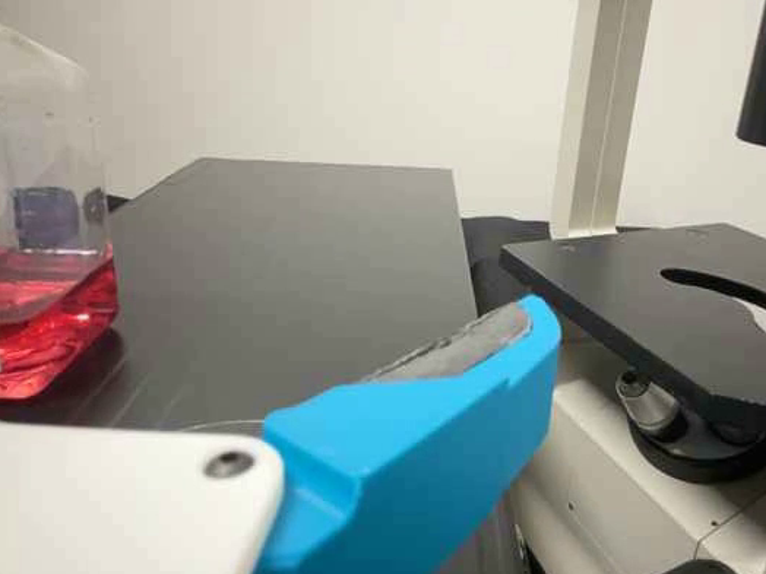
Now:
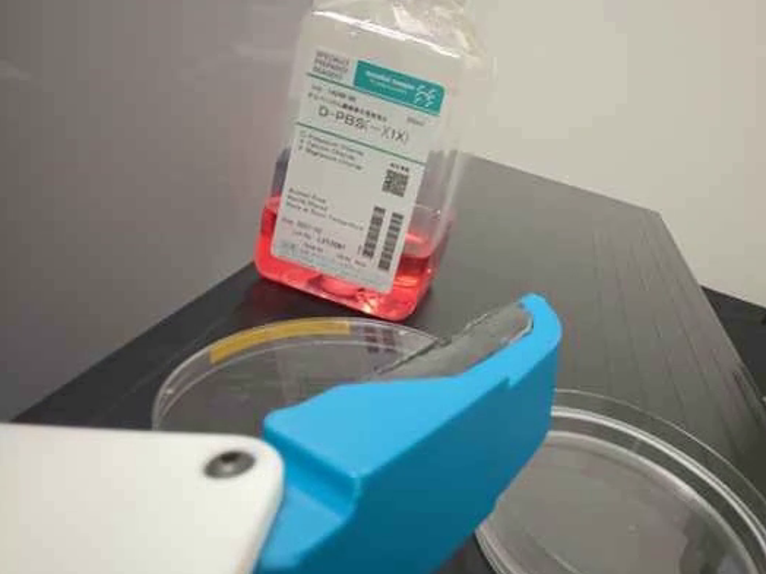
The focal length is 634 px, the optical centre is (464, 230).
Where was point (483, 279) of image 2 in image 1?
[188, 306]
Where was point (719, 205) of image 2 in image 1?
[539, 139]
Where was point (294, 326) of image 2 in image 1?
out of view
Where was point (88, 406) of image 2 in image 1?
out of view
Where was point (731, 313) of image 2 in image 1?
hidden
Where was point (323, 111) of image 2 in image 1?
out of view
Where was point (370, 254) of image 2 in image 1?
out of view
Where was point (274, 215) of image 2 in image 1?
out of view
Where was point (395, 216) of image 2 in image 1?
out of view
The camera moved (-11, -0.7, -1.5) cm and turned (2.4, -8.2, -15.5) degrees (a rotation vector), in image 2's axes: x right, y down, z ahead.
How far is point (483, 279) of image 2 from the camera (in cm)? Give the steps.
Same point in image 1: (188, 306)
Lens distortion: small
Without the rotation = (188, 306) rotated by (-2.4, 8.2, 15.5) degrees = (276, 267)
Shift in x = 276 - 483 = -207 px
Pixels from centre = 276 - 464 = -188 px
Depth = (focal length × move right - pixels from centre × move ahead) / shift = (634 × (-11) - (-188) × (-1.5)) / (-207) = (-6974 - 282) / (-207) = -7256 / (-207) = 35.1 cm
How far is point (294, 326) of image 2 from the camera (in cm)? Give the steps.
Same point in image 1: out of view, so can't triangulate
Depth ≈ 22.8 cm
